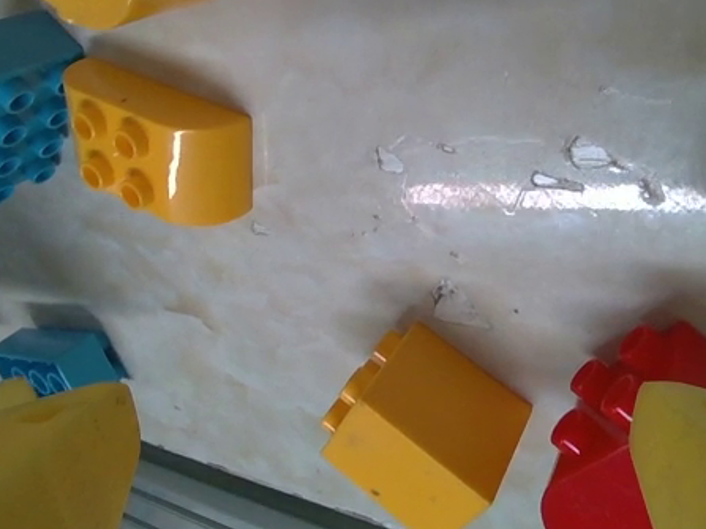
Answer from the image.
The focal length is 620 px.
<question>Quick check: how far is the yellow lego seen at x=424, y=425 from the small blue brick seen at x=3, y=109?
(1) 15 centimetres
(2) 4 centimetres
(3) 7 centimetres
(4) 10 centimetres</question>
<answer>1</answer>
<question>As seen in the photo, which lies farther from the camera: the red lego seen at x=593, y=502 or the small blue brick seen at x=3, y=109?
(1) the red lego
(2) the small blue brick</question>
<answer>2</answer>
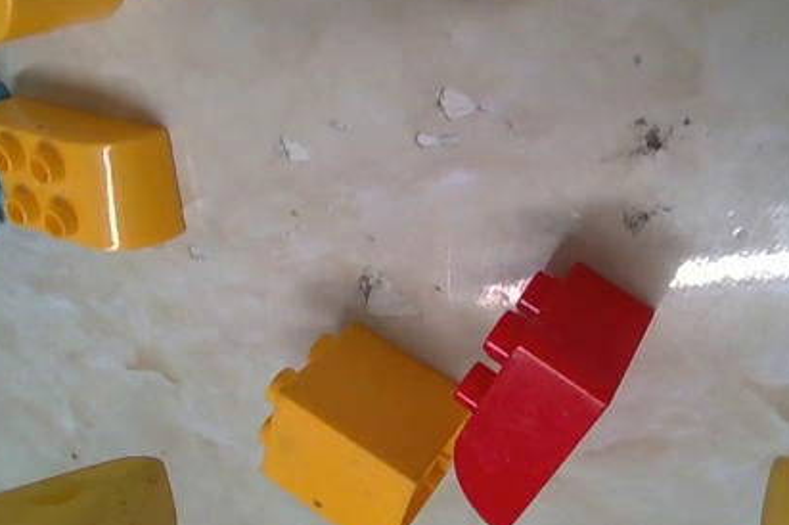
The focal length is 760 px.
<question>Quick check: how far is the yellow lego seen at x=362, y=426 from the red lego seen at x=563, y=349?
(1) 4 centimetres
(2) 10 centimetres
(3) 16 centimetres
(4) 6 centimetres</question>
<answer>4</answer>
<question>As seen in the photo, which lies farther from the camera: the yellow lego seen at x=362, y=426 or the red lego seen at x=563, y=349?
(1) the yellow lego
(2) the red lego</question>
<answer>1</answer>
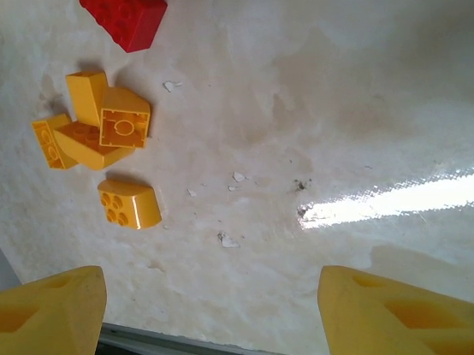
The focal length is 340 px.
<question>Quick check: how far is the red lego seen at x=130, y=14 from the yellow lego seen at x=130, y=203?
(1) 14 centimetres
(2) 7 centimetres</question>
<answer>1</answer>
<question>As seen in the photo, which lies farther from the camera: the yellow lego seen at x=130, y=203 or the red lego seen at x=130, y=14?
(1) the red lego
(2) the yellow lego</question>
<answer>2</answer>
